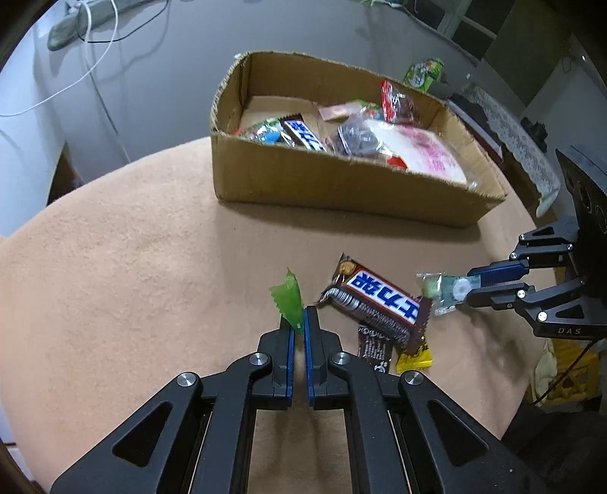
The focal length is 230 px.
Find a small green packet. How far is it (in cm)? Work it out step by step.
Position in the image: (290, 298)
Edge pixels: (277, 307), (301, 298)
Apparent size = sqrt((301 - 277)^2 + (307 - 298)^2) = 26 px
Physical size: about 1.2 cm
Distance from the camera = focal length * physical size / apparent size = 230 * 1.2 / 26 = 10.6 cm
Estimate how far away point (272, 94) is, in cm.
21.9
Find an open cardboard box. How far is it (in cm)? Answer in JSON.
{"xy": [341, 189], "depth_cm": 14.3}
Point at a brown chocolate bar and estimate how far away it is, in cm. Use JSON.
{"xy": [379, 300], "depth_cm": 13.0}
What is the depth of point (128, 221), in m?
0.136
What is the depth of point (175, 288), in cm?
12.7
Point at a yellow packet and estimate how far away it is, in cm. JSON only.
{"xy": [415, 357], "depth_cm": 13.1}
